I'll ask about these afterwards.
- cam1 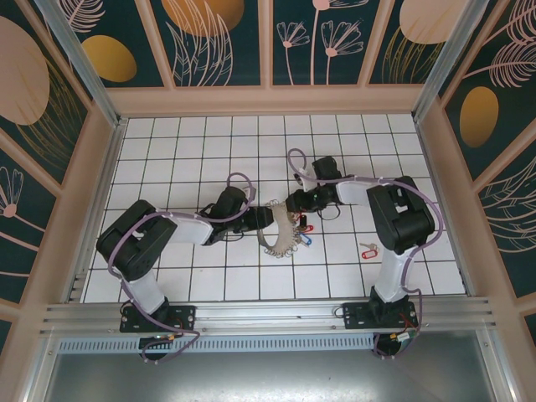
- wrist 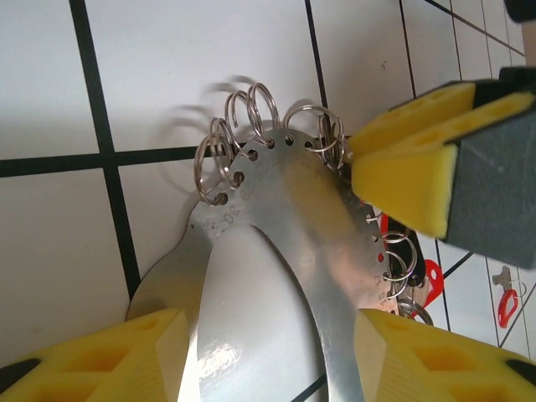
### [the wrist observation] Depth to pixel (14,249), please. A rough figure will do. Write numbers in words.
Three inches.

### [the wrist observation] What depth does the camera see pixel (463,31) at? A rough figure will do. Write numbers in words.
Twelve inches.

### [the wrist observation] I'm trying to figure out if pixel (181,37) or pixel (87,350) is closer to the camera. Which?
Pixel (87,350).

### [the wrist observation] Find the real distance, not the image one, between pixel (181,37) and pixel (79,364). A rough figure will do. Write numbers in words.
Four inches.

